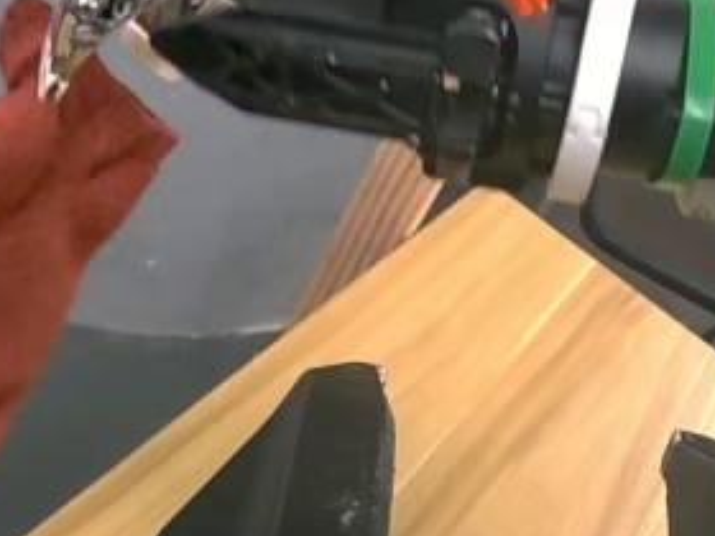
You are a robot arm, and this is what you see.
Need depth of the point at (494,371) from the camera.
53.5 cm.
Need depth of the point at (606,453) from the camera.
52.0 cm.
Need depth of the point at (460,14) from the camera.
25.1 cm.
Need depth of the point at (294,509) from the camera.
7.1 cm.
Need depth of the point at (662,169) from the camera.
25.9 cm.
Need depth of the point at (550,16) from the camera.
24.9 cm.
